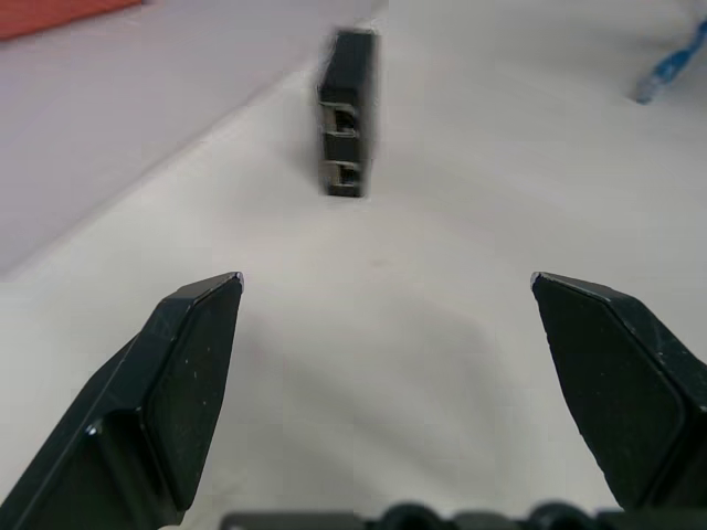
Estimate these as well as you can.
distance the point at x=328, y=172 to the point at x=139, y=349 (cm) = 13
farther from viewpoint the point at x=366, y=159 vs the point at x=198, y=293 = point at x=366, y=159
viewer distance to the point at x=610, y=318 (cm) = 7
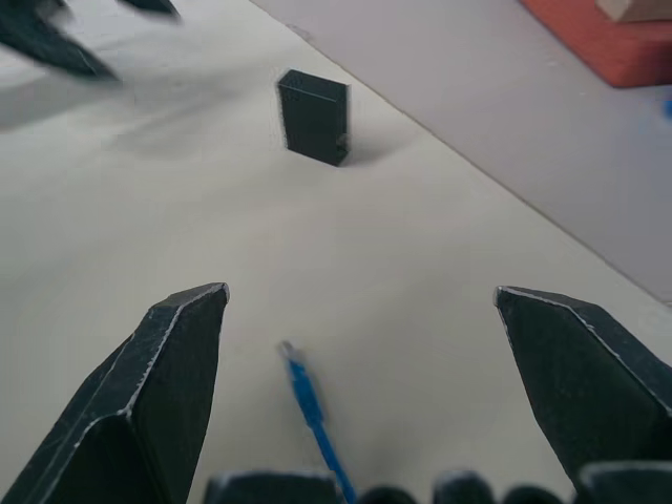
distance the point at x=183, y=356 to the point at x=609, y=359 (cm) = 7
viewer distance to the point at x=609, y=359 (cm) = 6
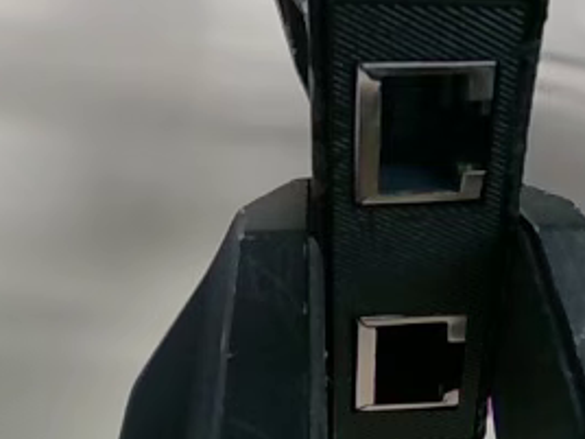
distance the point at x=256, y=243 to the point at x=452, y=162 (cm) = 2
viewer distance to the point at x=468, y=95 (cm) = 8
